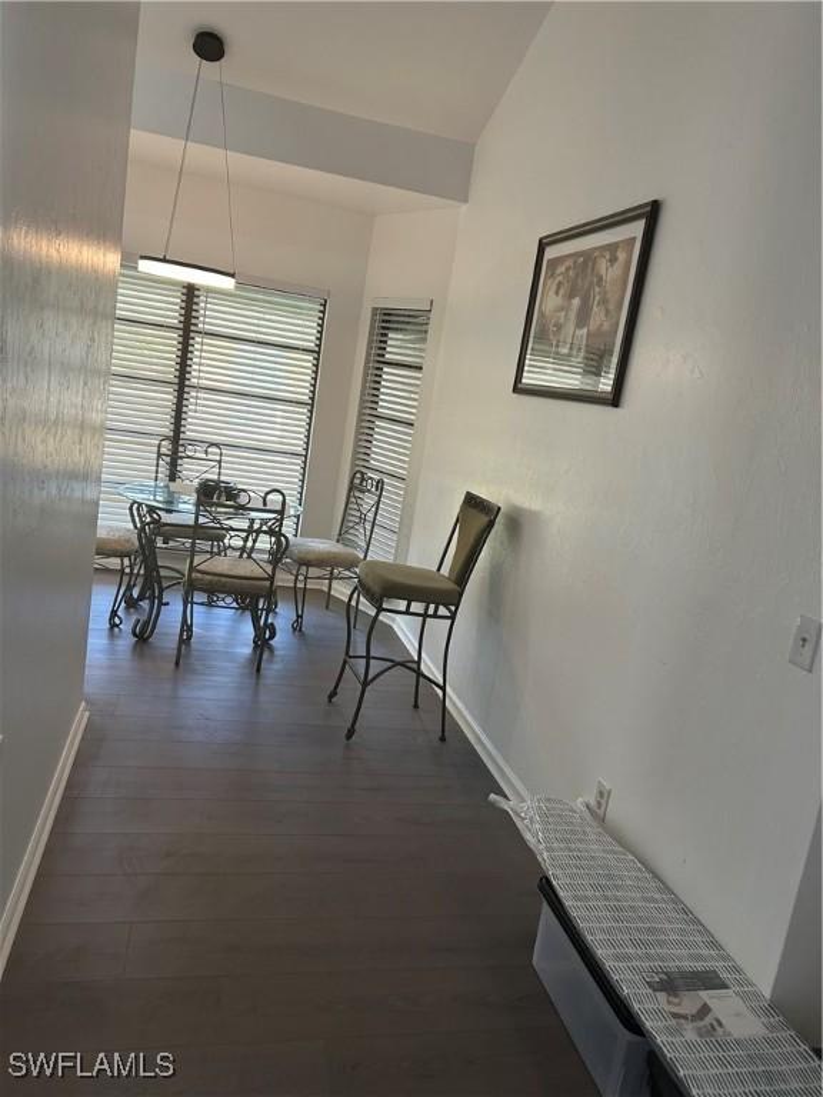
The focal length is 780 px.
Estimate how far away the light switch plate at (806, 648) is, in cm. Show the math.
Edge pixels: (811, 617), (800, 669)
Real size ≈ 11.3 cm
Size in pixels = √((811 - 800)² + (669 - 617)²) = 53 px
Distance = focal length · real size / size in pixels = 780 · 11.3 / 53 = 166.3 cm
